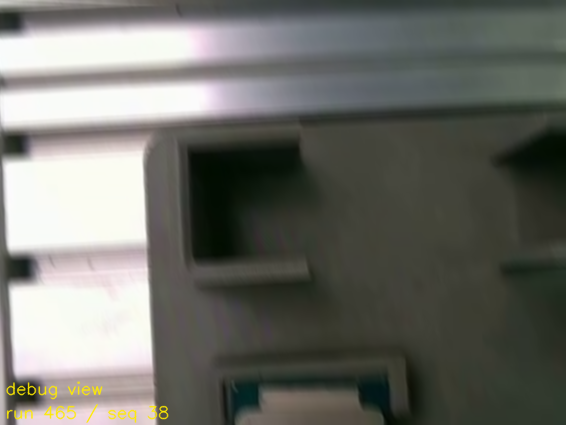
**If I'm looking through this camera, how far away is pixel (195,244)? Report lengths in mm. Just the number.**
146

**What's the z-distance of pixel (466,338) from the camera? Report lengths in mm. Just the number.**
179

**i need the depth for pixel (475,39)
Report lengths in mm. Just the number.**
195

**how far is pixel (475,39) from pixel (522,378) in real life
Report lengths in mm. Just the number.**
110

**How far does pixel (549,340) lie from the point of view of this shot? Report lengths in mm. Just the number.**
179

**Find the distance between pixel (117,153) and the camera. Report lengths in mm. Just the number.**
191

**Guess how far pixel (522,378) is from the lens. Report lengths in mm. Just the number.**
177

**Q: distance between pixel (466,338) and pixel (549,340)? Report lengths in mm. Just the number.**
26

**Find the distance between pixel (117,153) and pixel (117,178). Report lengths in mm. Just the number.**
9

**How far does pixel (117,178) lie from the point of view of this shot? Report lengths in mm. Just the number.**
190

